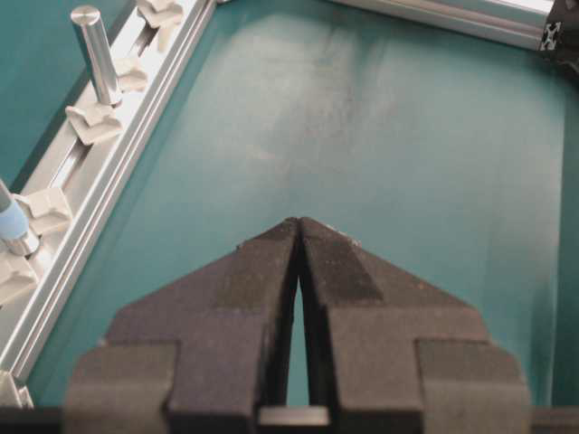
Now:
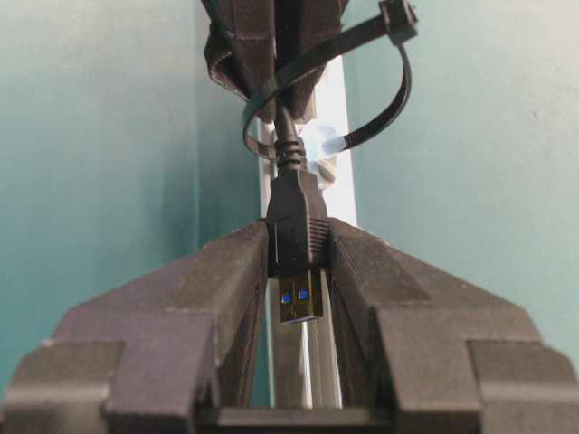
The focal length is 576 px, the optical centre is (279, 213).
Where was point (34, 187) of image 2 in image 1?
hidden
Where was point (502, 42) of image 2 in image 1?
out of view
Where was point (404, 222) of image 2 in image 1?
out of view
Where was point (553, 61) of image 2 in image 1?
out of view
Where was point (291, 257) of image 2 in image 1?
moved
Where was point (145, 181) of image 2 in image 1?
[516, 316]
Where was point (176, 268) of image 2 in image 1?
on the gripper
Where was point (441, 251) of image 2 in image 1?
out of view
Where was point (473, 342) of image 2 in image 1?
on the gripper
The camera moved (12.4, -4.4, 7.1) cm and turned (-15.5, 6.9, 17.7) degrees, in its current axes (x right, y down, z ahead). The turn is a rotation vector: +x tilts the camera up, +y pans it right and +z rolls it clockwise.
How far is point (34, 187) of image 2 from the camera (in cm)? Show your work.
Same point in image 1: hidden, so can't triangulate
Depth ≈ 20.5 cm
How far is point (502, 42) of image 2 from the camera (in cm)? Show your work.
Same point in image 1: out of view, so can't triangulate
Depth ≈ 23.4 cm
